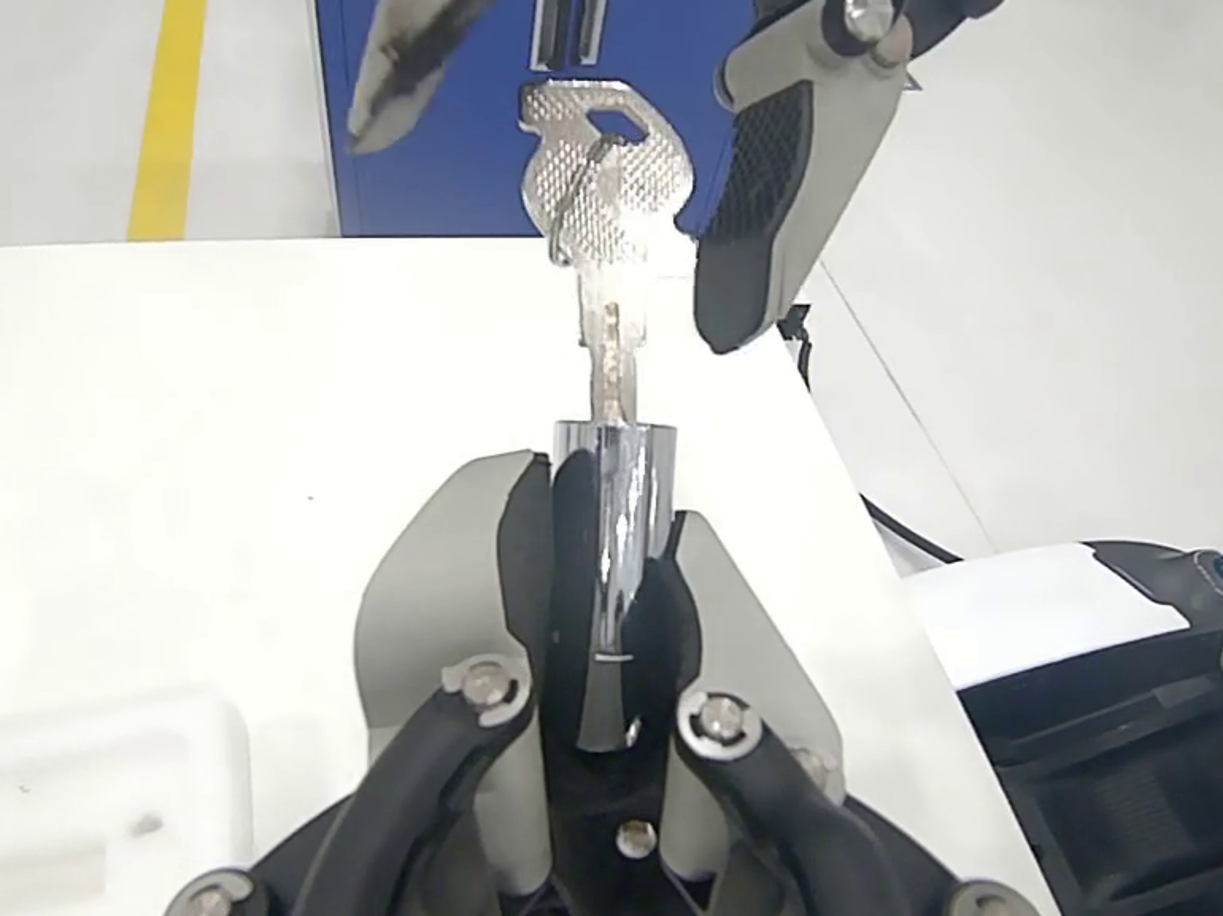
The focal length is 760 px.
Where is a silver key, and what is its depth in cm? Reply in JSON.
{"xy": [602, 197], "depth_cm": 11.2}
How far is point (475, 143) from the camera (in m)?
1.070
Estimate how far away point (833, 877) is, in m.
0.068
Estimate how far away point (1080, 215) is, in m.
2.126
